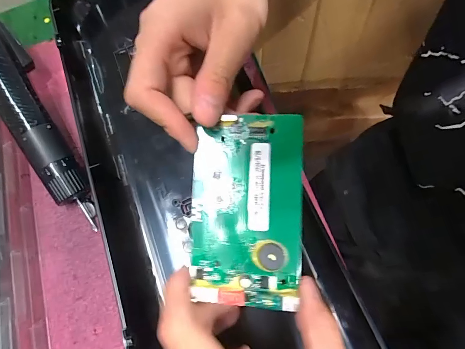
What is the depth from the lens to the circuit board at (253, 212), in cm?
17.3
